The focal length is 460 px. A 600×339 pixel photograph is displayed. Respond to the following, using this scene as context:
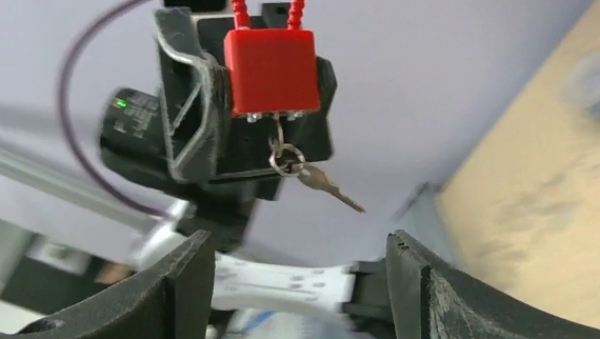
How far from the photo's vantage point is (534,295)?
1.533 feet

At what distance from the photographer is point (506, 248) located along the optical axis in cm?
53.7

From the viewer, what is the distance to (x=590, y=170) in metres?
0.473

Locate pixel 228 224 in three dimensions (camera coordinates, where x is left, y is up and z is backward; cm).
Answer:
(5.8, -4.6, -37.5)

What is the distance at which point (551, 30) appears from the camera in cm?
64.1

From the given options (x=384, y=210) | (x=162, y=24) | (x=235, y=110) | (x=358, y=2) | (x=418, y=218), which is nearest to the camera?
(x=235, y=110)

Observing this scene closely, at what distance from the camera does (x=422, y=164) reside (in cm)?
77.2

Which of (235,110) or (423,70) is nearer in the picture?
(235,110)

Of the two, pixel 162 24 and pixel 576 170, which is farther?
pixel 576 170

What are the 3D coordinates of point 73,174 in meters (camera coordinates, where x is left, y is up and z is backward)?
(0.400, -0.009, -0.809)

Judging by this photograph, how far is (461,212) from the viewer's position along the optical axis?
2.164 ft

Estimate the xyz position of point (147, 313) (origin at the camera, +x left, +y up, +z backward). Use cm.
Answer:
(2.8, -2.7, -8.3)

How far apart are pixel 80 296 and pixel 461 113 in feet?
3.411

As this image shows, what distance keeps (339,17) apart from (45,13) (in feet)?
1.360

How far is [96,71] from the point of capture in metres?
0.702

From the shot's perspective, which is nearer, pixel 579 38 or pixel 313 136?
pixel 313 136

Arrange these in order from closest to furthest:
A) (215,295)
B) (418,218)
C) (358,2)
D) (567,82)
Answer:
(567,82)
(215,295)
(358,2)
(418,218)

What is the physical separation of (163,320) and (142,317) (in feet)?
0.038

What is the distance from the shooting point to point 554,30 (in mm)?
641

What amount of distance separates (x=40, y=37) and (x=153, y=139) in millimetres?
477

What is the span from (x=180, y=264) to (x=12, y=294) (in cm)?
127.6

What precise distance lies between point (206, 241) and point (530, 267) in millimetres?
462

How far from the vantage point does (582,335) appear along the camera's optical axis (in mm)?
63
